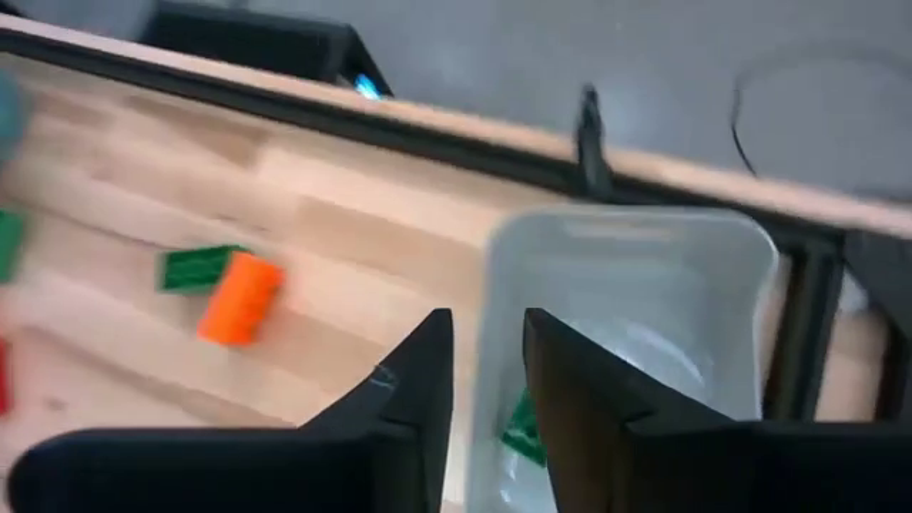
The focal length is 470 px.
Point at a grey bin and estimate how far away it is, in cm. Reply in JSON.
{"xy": [650, 277], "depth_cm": 29.7}
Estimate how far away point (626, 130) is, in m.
1.202
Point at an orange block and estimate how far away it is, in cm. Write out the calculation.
Position in the image: (248, 285)
Endpoints: (220, 343), (261, 258)
Span in pixels = sqrt((261 - 220)^2 + (343 - 258)^2) = 94 px
Actual span: about 6.5 cm
Distance from the camera = focal length * actual span / span in pixels = 470 * 6.5 / 94 = 32.5 cm
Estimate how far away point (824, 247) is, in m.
0.267
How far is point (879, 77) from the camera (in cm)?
110.4
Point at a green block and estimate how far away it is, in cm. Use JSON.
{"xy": [191, 268], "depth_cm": 35.0}
